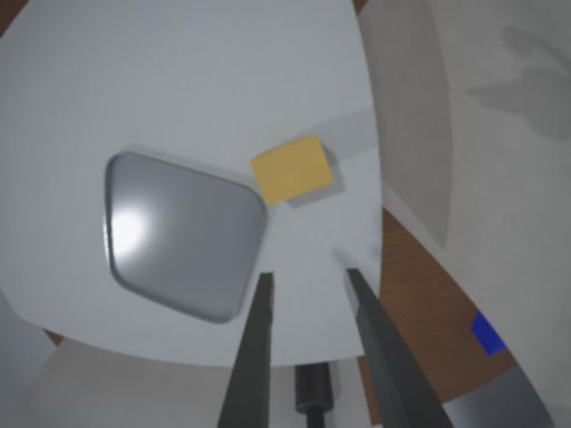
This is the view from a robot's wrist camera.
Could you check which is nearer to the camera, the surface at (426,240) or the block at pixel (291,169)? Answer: the block at pixel (291,169)
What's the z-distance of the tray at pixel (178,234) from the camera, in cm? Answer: 25.0 cm
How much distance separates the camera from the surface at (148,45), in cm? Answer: 17.3 cm
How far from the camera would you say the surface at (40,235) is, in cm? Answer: 26.7 cm
